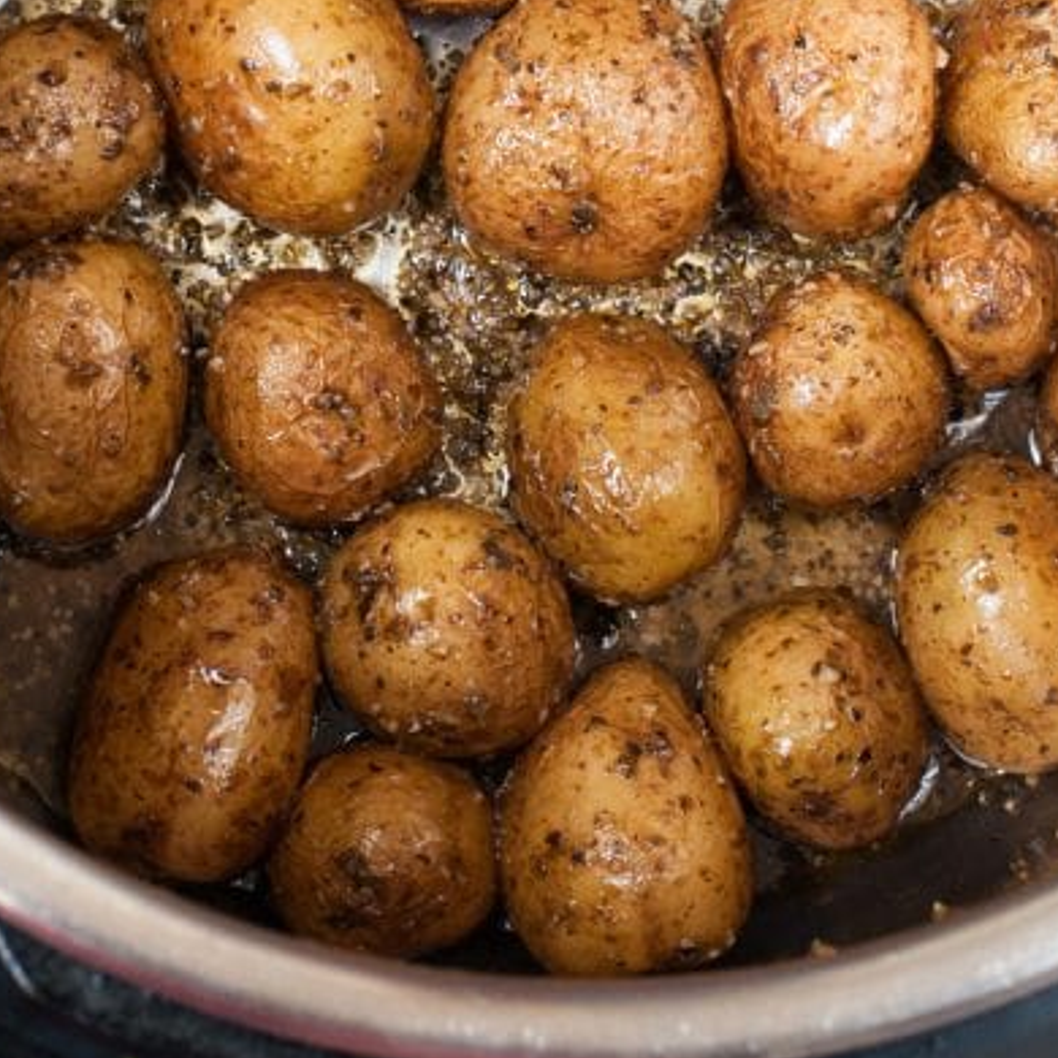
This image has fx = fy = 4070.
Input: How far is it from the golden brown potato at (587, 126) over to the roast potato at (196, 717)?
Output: 0.089m
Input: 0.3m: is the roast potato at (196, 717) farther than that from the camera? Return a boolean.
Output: True
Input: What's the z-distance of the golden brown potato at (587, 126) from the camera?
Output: 0.520m
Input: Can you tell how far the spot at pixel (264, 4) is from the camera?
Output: 0.520m
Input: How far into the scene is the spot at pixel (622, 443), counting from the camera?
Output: 0.521m
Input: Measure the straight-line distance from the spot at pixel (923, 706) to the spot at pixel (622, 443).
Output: 0.056m
